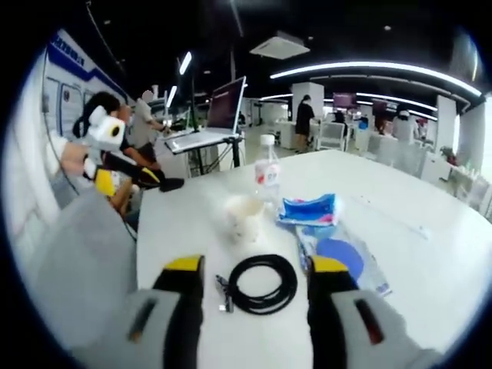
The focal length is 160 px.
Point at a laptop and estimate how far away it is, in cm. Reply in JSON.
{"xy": [221, 127], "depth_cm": 67.6}
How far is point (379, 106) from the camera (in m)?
2.081
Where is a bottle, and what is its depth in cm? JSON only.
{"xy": [267, 165], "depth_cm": 36.3}
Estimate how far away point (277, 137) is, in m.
4.631
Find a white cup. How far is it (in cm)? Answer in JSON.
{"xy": [243, 209], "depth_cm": 28.4}
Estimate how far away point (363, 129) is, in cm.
406.2
